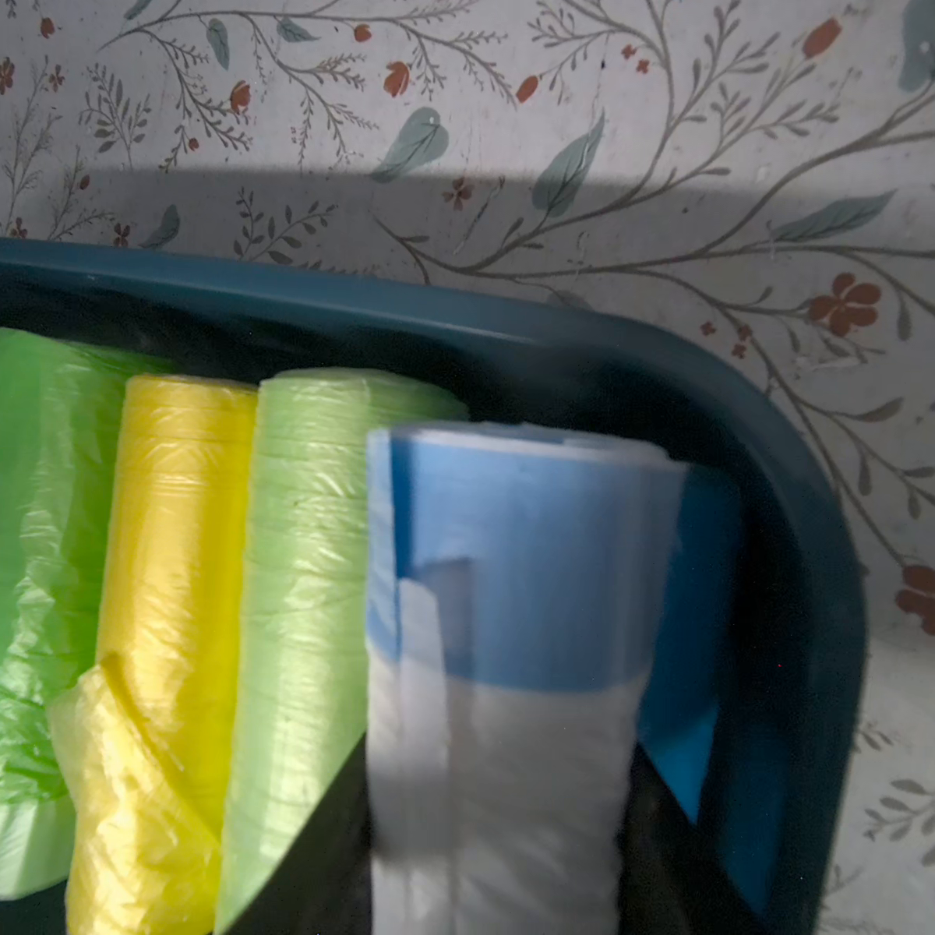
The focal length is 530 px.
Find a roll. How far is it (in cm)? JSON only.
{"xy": [301, 686], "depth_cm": 10.3}
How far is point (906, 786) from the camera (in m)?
0.139
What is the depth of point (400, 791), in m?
0.069
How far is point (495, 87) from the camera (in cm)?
17.7
